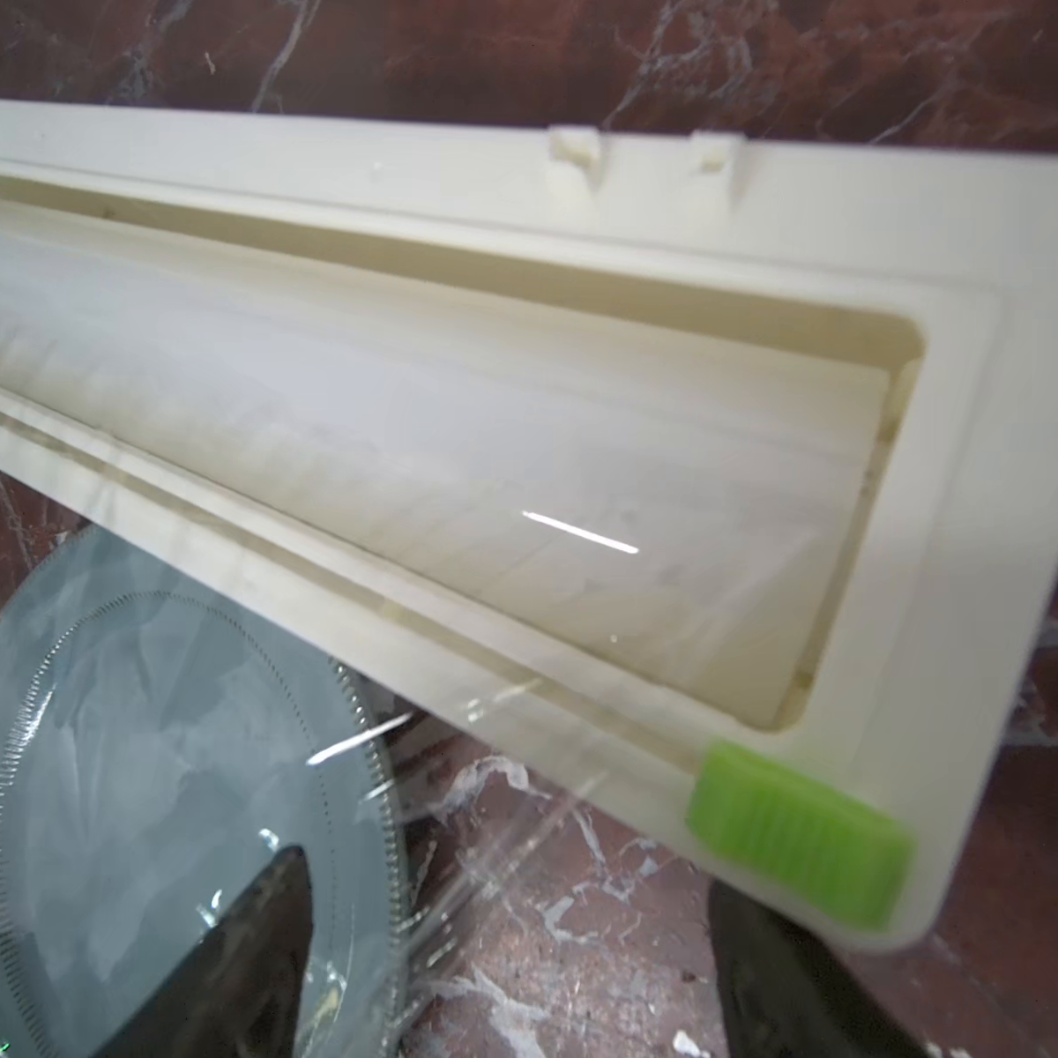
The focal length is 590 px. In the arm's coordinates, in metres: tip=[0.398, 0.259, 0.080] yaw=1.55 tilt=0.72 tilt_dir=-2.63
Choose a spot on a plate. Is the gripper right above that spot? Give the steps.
Plate: pixel (133, 773)
Where the gripper would land: (614, 773)
Offset right in the image ≈ -0.165 m
Offset up in the image ≈ -0.012 m
Image right, in the arm's axes = (cos(yaw), sin(yaw)) = (cos(1.55), sin(1.55)) = (0.021, 1.000)
Image up, in the arm's axes = (-sin(yaw), cos(yaw)) = (-1.000, 0.021)
Move = offset right × image right + offset up × image up = -0.165 × (0.021, 1.000) + (-0.012) × (-1.000, 0.021) = (0.009, -0.165) m
New position = tip + move = (0.398, 0.259) + (0.009, -0.165) = (0.407, 0.094) m
Length of the move = √(0.009² + (-0.165)²) = 0.165 m
Lined up (within 0.02 m)? 0.165 ≥ 0.02, so no
